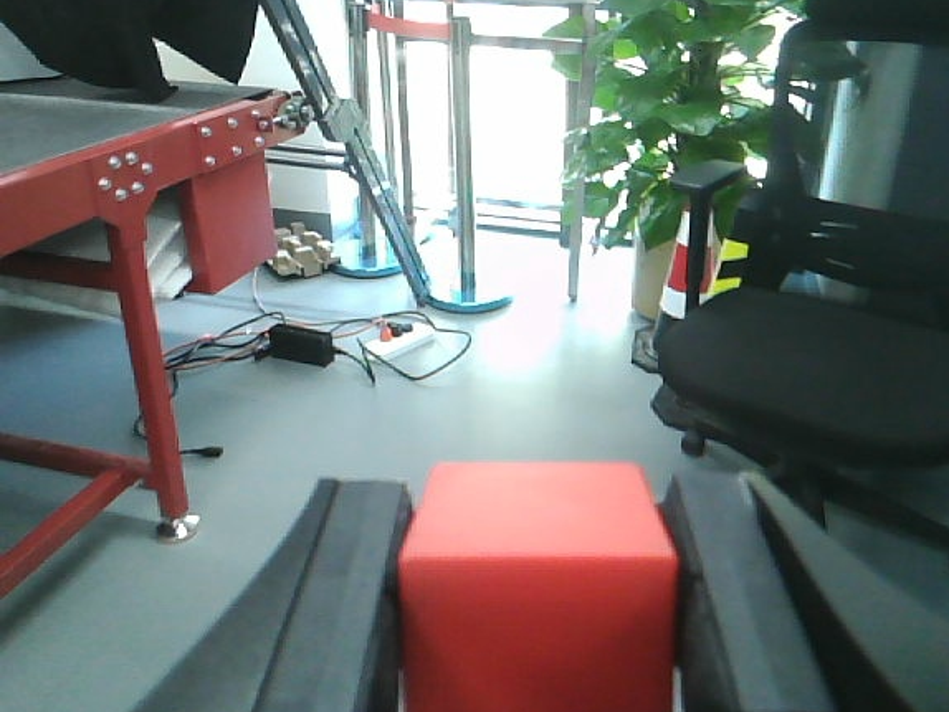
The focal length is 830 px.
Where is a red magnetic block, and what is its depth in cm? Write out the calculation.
Position in the image: (538, 565)
Endpoints: (400, 597), (675, 597)
Apparent size = 675 - 400 = 275 px
True size ≈ 3.0 cm
Depth = focal length * true size / apparent size = 830 * 3.0 / 275 = 9.1 cm
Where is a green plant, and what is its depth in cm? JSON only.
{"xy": [691, 12], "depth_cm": 208.1}
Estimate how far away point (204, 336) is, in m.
2.37
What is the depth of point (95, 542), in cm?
157.5
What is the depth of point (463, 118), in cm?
237.2
